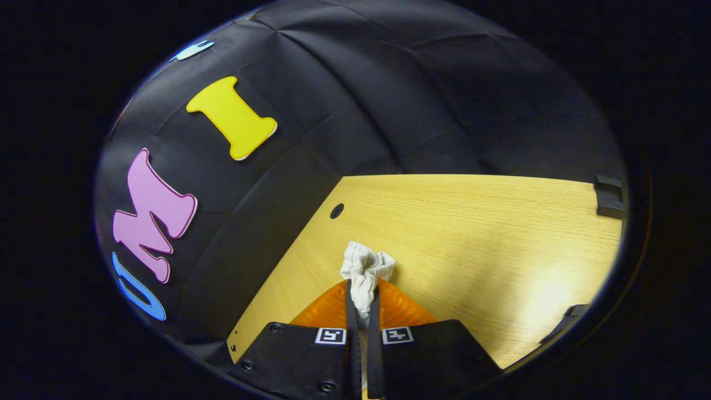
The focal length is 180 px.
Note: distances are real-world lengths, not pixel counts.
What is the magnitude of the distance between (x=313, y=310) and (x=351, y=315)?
2.3 centimetres

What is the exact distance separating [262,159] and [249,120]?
0.142 metres

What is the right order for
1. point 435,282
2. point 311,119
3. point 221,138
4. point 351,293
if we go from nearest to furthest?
point 351,293
point 435,282
point 221,138
point 311,119

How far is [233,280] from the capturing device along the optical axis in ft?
1.358

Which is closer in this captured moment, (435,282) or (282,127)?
(435,282)

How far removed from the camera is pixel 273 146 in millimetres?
462

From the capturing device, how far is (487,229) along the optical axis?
0.185 m

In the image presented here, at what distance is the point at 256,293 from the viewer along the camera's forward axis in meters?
0.442

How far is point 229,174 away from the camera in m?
0.397

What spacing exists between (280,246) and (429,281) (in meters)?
0.460

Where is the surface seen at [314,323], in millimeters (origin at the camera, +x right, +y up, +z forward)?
(-22, -71, 73)

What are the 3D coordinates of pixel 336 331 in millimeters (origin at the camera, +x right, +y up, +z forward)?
(-9, -66, 61)

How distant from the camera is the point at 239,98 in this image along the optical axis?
1.160 ft

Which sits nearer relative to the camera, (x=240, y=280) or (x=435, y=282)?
(x=435, y=282)

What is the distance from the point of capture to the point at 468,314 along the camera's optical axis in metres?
0.122

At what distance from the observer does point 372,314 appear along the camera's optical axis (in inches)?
3.25

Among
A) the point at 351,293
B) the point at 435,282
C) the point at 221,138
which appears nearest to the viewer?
the point at 351,293

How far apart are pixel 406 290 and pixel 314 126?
1.860 feet

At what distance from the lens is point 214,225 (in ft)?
1.260

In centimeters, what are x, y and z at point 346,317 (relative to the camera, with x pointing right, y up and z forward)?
(-0.5, -7.1, 8.0)

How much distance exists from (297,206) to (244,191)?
0.174 m

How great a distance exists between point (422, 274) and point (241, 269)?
1.702ft

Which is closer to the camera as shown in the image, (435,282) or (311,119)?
(435,282)
